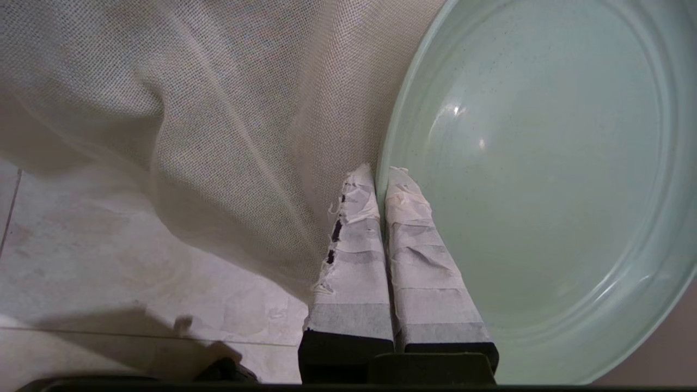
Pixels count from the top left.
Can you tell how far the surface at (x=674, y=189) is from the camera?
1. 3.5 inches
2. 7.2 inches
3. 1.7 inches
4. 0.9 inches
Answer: 2. 7.2 inches
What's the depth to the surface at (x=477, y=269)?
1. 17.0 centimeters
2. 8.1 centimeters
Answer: 1. 17.0 centimeters
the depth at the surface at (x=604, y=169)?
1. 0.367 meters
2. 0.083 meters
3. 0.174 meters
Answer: 3. 0.174 meters
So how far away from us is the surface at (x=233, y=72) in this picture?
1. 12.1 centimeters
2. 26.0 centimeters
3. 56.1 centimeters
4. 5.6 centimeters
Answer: 1. 12.1 centimeters
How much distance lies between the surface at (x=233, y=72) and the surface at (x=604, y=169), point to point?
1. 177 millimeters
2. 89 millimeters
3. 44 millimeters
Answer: 1. 177 millimeters
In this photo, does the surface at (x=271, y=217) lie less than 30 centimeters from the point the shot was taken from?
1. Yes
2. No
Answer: 1. Yes
